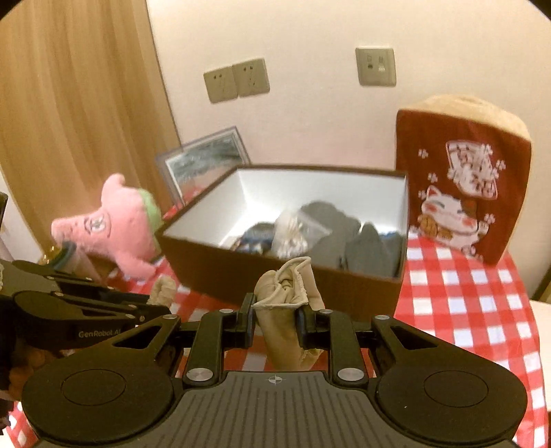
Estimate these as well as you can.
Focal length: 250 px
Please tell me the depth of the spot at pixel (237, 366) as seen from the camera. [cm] Roughly 29.5 cm from the viewpoint.
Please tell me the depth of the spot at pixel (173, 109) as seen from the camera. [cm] Roughly 63.7 cm from the viewpoint.
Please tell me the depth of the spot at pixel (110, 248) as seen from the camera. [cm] Roughly 40.6 cm from the viewpoint.
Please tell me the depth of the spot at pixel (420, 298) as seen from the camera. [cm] Roughly 31.6 cm from the viewpoint.
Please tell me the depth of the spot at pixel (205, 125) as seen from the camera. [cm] Roughly 64.7 cm from the viewpoint.
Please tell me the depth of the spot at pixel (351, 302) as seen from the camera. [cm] Roughly 25.3 cm from the viewpoint.
